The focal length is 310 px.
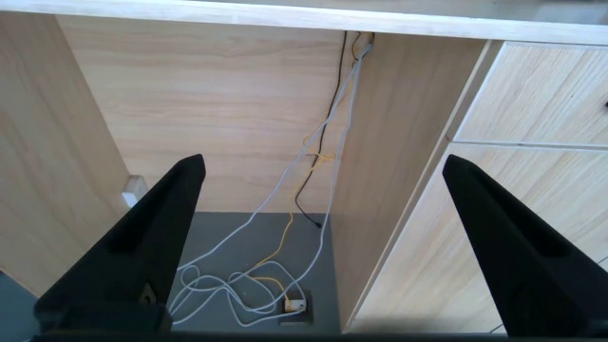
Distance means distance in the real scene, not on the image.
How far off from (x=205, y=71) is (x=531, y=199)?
0.781 metres

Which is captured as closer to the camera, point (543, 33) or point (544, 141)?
point (543, 33)

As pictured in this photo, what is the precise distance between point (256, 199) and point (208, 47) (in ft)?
1.951

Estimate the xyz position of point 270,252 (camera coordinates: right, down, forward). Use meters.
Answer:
(-0.130, 0.262, 1.175)

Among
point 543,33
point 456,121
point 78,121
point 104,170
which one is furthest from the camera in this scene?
point 104,170

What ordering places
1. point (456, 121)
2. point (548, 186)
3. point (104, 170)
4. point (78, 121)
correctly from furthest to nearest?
point (104, 170), point (78, 121), point (548, 186), point (456, 121)

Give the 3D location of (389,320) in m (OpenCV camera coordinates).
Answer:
(0.220, 0.369, 0.849)

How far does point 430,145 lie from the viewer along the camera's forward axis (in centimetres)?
43.5

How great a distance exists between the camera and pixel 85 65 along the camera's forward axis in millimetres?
834

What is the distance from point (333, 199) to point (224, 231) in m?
0.435

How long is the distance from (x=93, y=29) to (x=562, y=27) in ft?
3.025

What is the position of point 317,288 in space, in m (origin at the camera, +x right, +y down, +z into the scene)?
(0.042, 0.372, 1.113)

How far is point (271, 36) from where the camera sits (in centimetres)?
79.1

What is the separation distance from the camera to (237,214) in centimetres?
127.0

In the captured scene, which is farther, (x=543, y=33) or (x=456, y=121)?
(x=456, y=121)

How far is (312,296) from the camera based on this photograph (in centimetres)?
109.4

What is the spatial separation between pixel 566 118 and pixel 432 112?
0.144 meters

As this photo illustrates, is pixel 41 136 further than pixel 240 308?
No

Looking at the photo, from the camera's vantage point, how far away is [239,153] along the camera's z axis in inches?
41.81

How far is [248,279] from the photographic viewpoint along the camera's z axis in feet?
3.663

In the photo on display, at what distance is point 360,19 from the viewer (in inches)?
10.91

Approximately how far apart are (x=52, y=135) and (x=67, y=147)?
54 mm

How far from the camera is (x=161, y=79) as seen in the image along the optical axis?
0.869 metres
